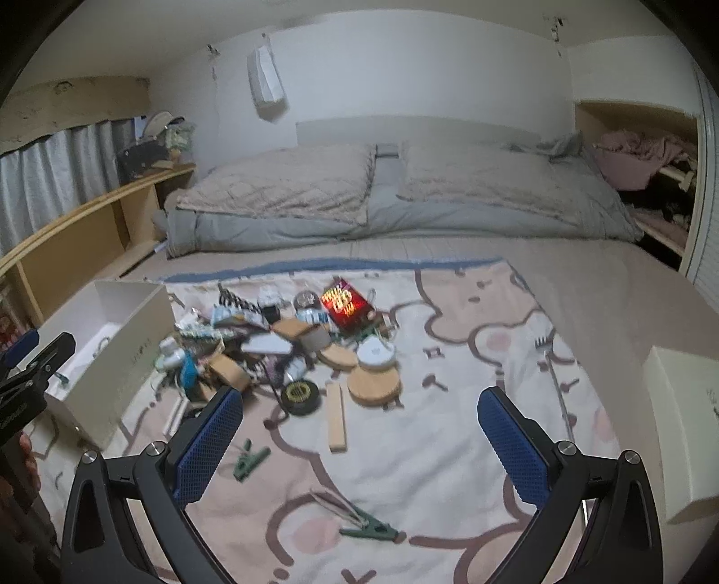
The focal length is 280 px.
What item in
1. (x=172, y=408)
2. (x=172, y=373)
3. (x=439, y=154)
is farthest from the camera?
(x=439, y=154)

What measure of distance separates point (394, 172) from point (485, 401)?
1.034 meters

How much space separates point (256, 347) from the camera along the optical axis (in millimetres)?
384

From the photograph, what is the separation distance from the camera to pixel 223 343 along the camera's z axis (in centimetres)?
34.8

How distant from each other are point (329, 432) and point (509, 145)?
1288mm

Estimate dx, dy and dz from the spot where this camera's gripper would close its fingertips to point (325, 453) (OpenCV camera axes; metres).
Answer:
(-0.040, 0.119, 0.138)

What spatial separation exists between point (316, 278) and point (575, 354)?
505 millimetres

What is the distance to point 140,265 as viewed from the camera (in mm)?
791

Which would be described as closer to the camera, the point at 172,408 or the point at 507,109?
the point at 172,408

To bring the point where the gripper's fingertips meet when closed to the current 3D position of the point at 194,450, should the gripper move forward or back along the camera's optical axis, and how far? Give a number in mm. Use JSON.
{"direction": "back", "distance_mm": 64}

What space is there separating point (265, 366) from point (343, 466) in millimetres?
177

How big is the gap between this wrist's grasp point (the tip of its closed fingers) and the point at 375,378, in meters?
0.220

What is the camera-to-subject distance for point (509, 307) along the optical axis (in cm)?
45.3

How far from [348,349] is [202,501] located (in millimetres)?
280

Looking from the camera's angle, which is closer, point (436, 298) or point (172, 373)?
point (172, 373)

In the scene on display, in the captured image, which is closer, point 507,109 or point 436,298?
point 436,298

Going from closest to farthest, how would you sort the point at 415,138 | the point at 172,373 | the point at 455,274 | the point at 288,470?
the point at 288,470, the point at 172,373, the point at 455,274, the point at 415,138

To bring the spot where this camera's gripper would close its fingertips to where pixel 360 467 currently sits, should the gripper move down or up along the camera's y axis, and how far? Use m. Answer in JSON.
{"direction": "down", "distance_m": 0.126}

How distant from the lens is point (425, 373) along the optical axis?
35.5 centimetres

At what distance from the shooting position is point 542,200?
2.442ft

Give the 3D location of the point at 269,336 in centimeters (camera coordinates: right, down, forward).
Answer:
(-13.7, 4.2, 39.6)

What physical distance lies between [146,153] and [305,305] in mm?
1187

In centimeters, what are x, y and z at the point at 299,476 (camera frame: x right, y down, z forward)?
(-6.4, 17.3, 24.2)

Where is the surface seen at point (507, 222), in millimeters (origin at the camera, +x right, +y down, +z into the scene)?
(468, -278, 773)

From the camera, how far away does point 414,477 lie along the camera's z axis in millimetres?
235

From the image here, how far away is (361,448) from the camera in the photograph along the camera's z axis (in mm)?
272

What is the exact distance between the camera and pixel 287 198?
0.831 metres
